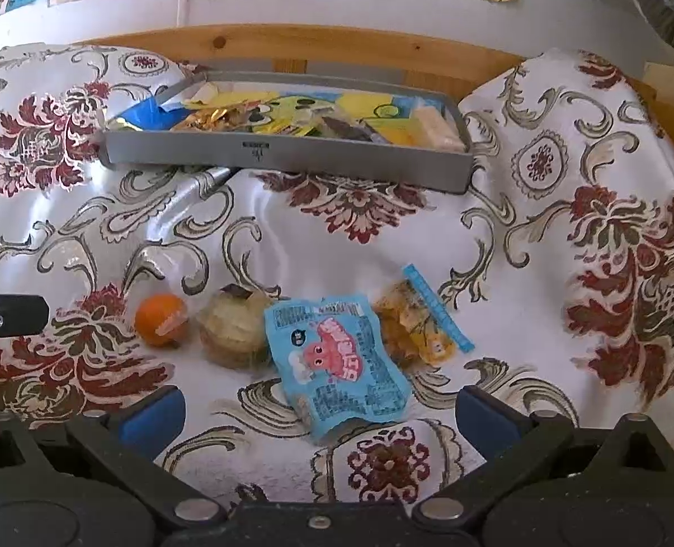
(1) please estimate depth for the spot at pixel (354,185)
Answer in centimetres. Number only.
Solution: 34
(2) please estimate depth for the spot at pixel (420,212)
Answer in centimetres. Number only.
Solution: 32
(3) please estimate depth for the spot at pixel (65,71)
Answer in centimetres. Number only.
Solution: 40
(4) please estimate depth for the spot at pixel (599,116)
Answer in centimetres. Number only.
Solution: 31
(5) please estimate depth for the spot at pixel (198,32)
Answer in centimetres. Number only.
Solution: 53
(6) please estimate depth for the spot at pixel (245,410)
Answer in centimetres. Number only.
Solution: 20
